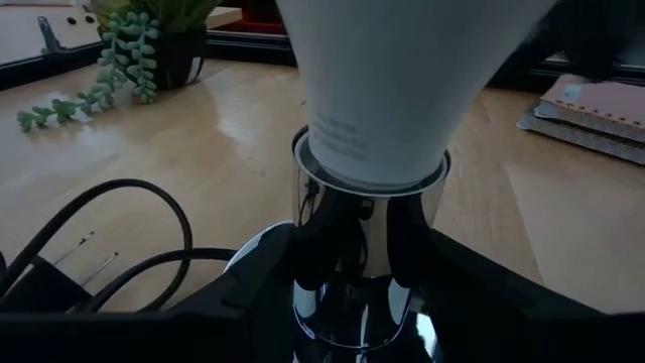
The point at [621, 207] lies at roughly 0.194 m from the camera.
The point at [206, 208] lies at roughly 0.184 m from the camera.
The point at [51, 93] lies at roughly 0.320 m from the camera.
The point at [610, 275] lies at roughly 0.151 m from the camera.
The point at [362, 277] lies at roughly 0.090 m from the camera.
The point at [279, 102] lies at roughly 0.310 m from the camera.
